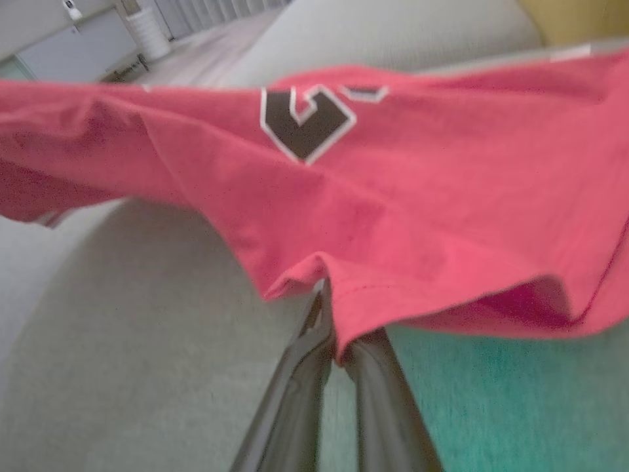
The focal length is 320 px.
> What is the Euclidean distance between pixel column 24, row 278 and pixel column 174, row 155?
[1] 37.7 cm [2] 12.5 cm [3] 21.7 cm
[3]
> From pixel column 69, row 170, how far is pixel column 475, row 349?
[1] 21.4 cm [2] 43.1 cm [3] 15.1 cm [4] 30.4 cm
[1]
> Find the depth of pixel column 174, row 155.
[1] 15.2 cm [2] 9.6 cm
[1]
> nearer the camera? pixel column 419, row 139 or pixel column 58, row 36
[1] pixel column 419, row 139 [2] pixel column 58, row 36
[1]
> From where this photo was taken, how far away is pixel column 69, row 170?
[1] 37.5 cm [2] 12.3 cm [3] 17.8 cm [4] 25.8 cm
[3]
> Distance from pixel column 119, row 35 to pixel column 58, row 36?
[1] 54.7 cm [2] 85.3 cm
[1]
> Pixel column 24, row 278 is how far from the camera?
[1] 203.5 cm [2] 103.2 cm [3] 52.4 cm [4] 26.6 cm
[4]
